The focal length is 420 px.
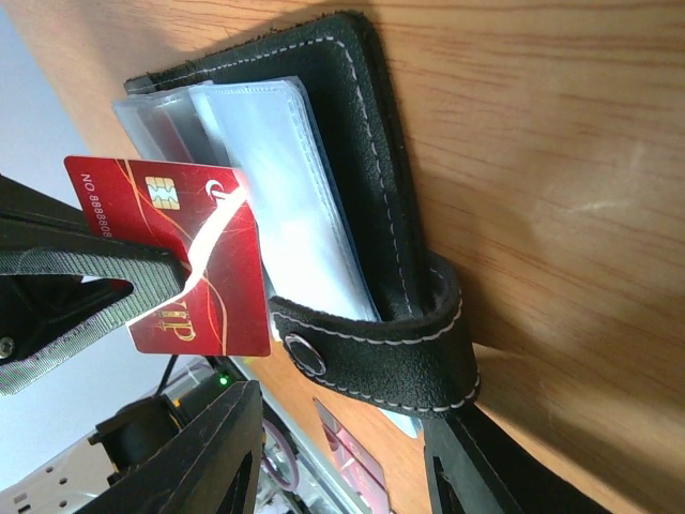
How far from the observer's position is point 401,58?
0.057 m

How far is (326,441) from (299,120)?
0.840 ft

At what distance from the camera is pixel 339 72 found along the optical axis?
63mm

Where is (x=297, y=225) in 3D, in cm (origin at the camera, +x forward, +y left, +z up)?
(9.7, 1.0, 0.7)

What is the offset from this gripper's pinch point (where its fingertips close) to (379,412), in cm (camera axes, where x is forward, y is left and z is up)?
(5.8, -1.4, -2.4)

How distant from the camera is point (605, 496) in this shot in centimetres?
7.5

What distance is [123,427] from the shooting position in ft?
1.330

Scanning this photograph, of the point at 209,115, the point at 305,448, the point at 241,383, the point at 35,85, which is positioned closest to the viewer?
the point at 241,383

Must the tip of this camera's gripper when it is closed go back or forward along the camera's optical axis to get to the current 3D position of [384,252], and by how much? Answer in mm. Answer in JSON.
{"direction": "back", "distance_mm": 18}

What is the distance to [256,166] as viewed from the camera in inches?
3.94

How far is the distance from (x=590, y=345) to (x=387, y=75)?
48 mm

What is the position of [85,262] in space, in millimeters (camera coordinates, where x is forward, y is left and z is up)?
(128, 78, -3)

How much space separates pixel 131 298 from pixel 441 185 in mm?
115

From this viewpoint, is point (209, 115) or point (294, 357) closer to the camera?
point (294, 357)

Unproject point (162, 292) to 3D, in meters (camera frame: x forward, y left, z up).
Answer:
(0.139, 0.059, -0.013)

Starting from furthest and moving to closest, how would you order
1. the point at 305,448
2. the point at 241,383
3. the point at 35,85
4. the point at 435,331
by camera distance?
the point at 35,85 → the point at 305,448 → the point at 241,383 → the point at 435,331

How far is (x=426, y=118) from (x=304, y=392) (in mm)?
216

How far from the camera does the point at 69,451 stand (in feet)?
1.253

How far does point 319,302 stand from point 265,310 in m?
0.046

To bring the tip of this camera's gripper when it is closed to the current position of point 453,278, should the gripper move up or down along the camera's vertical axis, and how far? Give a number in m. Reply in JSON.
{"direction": "up", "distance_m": 0.030}

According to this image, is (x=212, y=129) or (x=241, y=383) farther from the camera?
(x=212, y=129)

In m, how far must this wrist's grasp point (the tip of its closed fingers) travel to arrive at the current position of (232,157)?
0.068

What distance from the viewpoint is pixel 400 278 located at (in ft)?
0.256

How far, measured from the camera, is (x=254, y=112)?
0.085 meters

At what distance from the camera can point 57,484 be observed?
0.361m

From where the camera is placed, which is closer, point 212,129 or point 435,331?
point 435,331

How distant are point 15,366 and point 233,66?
0.127 metres
